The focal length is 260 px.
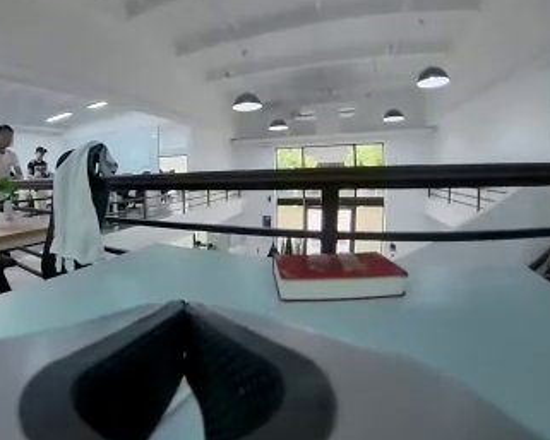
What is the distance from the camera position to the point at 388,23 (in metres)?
3.784

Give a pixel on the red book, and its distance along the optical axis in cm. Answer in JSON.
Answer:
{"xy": [338, 274], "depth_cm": 55.4}

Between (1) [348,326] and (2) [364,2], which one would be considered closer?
(1) [348,326]

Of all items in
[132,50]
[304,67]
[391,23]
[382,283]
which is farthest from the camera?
[304,67]

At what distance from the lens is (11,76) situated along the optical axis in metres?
1.602

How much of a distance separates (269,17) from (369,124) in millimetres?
3320

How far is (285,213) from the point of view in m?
7.472

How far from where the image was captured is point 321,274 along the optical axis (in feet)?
1.812

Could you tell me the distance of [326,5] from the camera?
137.06 inches

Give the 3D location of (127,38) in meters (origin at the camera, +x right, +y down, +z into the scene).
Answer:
(-2.208, -2.921, 3.042)

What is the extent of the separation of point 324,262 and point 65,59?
12.514ft

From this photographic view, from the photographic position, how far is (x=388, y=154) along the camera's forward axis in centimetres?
599.6

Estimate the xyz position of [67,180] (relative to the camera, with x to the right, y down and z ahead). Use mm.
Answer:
(-804, -137, 794)

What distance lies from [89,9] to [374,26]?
182.55 inches

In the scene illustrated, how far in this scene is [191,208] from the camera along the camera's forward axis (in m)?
5.321

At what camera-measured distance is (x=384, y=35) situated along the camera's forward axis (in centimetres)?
416.6

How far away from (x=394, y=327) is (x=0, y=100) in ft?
21.954
